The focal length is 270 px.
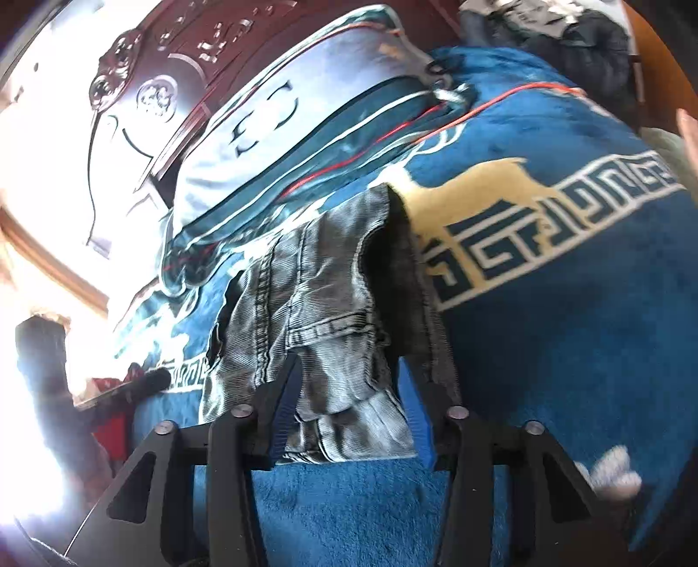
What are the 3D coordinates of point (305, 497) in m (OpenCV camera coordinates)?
(-0.034, 0.169, 0.168)

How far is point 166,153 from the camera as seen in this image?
0.701m

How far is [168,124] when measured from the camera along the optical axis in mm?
652

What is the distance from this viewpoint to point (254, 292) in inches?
7.91

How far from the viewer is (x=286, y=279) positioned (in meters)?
0.199

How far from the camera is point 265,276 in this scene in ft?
0.674

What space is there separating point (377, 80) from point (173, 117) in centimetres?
77.7

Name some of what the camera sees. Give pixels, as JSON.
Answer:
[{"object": "dark carved headboard", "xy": [144, 100]}]

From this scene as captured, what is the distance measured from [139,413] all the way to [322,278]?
2.007ft

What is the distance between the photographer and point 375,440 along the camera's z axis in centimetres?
13.0

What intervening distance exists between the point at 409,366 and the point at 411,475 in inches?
3.93

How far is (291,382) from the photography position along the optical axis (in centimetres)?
10.1

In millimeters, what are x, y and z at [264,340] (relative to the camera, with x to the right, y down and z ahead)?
(-59, 35, 183)

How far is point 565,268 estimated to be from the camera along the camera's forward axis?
14.4cm

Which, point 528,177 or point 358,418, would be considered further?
point 528,177

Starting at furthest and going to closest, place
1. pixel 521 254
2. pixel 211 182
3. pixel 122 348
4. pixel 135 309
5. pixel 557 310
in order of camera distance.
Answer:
pixel 122 348 → pixel 135 309 → pixel 211 182 → pixel 521 254 → pixel 557 310

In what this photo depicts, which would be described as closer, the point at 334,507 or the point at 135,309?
the point at 334,507

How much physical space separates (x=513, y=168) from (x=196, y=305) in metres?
0.570
